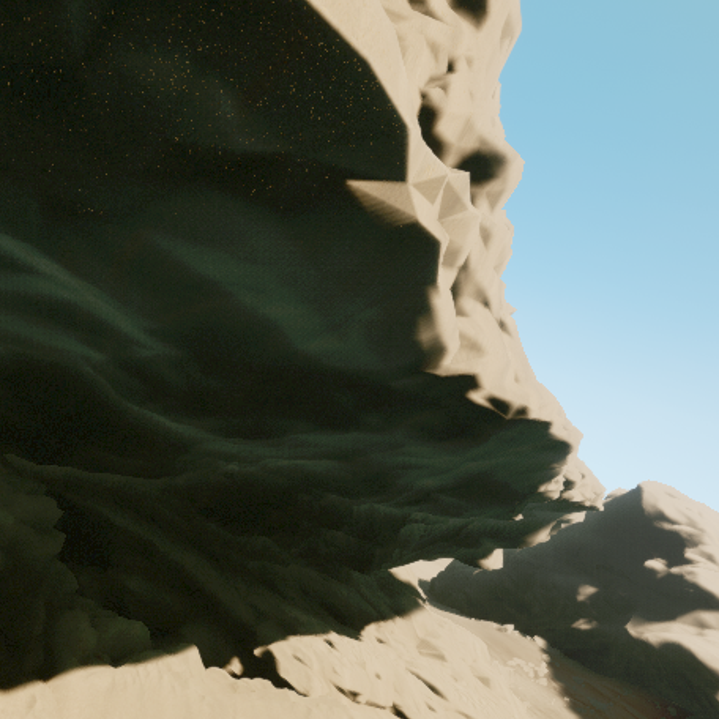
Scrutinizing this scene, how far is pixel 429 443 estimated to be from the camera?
8741 millimetres

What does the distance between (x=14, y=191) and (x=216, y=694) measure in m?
8.57

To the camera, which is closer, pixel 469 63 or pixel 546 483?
pixel 469 63

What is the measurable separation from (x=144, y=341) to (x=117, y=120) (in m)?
4.22

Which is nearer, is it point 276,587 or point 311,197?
point 311,197

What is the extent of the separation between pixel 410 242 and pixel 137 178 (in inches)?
86.8

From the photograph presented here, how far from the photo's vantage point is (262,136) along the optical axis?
2920mm

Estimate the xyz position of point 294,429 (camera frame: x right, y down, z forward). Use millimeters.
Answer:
(-1090, 1147, 8120)

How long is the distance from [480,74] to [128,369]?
23.4ft

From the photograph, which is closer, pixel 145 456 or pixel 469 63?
pixel 469 63

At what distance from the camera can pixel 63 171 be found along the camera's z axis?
2.86 m

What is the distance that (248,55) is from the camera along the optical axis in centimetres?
245

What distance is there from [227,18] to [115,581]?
14.0 meters

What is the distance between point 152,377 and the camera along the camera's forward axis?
697 centimetres

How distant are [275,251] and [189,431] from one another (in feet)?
20.2

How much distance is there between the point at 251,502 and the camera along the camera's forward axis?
549 inches

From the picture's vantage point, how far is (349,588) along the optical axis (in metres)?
21.2

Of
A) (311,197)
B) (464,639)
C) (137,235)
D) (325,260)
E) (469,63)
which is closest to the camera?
(311,197)

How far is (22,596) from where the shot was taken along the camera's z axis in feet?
22.3

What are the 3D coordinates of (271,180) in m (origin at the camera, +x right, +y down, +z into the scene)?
(-0.55, -1.11, 3.12)

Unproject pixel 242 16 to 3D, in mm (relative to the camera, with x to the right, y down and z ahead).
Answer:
(-542, -1557, 2287)

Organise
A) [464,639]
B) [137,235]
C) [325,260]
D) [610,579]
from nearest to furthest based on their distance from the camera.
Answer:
[137,235], [325,260], [464,639], [610,579]

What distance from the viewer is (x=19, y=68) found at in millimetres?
2340
